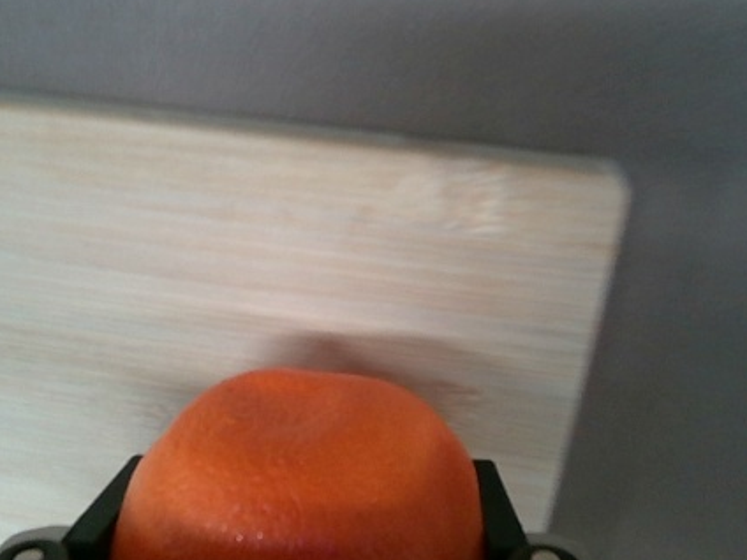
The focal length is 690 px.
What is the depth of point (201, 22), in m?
0.152
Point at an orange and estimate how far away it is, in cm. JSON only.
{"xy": [300, 522], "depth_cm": 11.1}
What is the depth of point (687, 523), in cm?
18.5
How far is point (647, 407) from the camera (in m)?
0.174
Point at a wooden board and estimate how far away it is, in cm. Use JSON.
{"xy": [22, 279], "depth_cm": 16.8}
